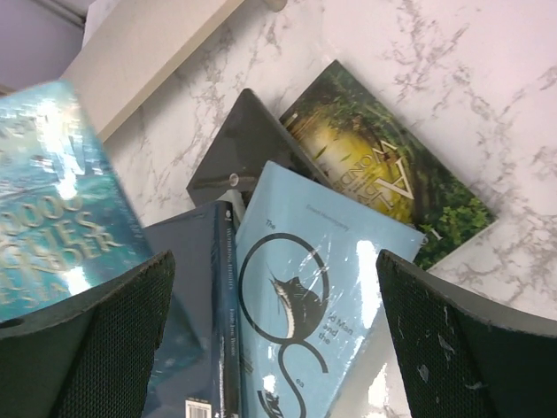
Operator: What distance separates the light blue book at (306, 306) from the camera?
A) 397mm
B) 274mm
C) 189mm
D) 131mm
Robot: B
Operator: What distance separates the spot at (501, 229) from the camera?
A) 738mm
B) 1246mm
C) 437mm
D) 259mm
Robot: D
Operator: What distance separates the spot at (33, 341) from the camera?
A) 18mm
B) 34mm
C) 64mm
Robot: C
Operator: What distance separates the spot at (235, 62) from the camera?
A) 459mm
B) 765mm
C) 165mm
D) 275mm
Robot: A
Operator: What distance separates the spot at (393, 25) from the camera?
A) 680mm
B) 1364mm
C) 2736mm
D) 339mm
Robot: D
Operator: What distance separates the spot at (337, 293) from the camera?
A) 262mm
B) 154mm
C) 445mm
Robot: A
